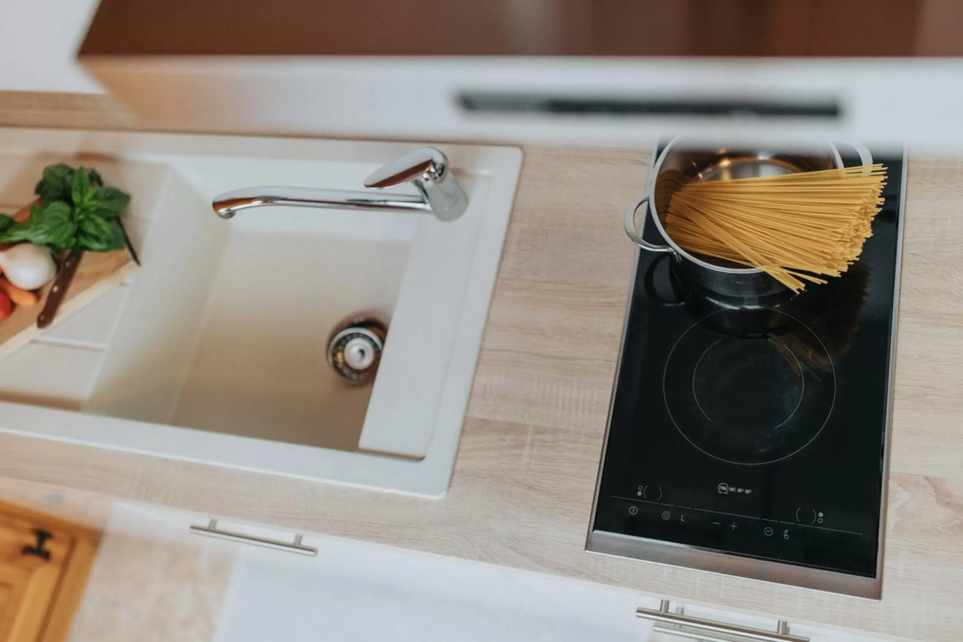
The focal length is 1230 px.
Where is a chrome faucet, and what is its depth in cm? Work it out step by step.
Pixel: (386, 176)
Opposite edges: (213, 203), (459, 184)
Size in the image = sqrt((459 - 213)**2 + (203 - 184)**2) = 247 px
Actual size ~ 27.3 cm
Distance = focal length * actual size / size in the image = 1230 * 27.3 / 247 = 135.9 cm
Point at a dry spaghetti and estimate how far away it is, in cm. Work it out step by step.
Pixel: (781, 221)
Opposite edges: (665, 226), (877, 213)
Size in the image = sqrt((877 - 665)**2 + (226 - 213)**2) = 212 px
Actual size ~ 20.9 cm
Distance = focal length * actual size / size in the image = 1230 * 20.9 / 212 = 121.3 cm
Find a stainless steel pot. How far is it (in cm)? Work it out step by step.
Pixel: (717, 169)
Opposite edges: (640, 247), (858, 145)
Size in the image = sqrt((858 - 640)**2 + (247 - 145)**2) = 241 px
Actual size ~ 25.4 cm
Distance = focal length * actual size / size in the image = 1230 * 25.4 / 241 = 129.6 cm
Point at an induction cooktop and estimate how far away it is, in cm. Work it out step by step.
Pixel: (756, 422)
Opposite edges: (683, 565), (898, 153)
Size in the image = sqrt((898 - 683)**2 + (565 - 153)**2) = 465 px
Actual size ~ 48.1 cm
Distance = focal length * actual size / size in the image = 1230 * 48.1 / 465 = 127.2 cm
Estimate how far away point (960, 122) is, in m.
0.716
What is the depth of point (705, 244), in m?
1.281
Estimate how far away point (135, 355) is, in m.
1.536
